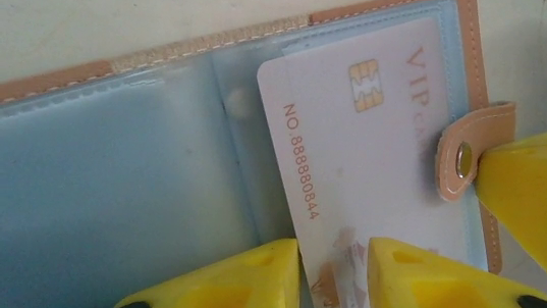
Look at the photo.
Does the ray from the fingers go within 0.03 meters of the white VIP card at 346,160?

yes

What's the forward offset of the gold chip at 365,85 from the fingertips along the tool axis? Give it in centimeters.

That'd be 2.3 centimeters.

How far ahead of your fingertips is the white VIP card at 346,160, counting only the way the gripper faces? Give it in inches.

Looks like 0.5 inches.

